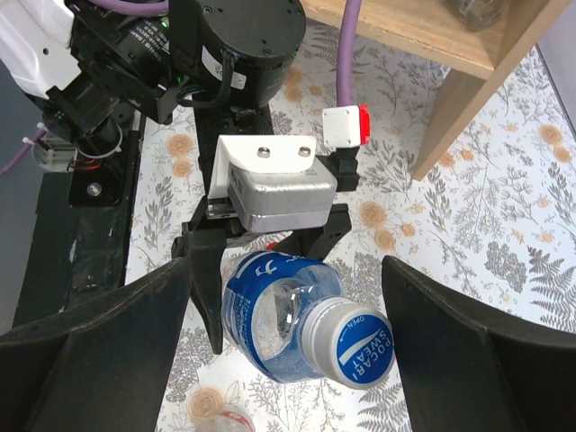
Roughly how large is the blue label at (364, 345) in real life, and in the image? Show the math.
True size ≈ 2.3 cm
Edges: (364, 314), (364, 383)
Apparent size = 383 - 314 = 69 px
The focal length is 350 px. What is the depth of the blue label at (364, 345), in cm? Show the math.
Depth = focal length * true size / apparent size = 350 * 2.3 / 69 = 11.7 cm
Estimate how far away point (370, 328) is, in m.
0.124
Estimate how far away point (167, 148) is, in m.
0.530
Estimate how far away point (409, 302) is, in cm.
11.4
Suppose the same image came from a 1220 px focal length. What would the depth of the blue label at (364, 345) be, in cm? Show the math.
Depth = focal length * true size / apparent size = 1220 * 2.3 / 69 = 40.7 cm
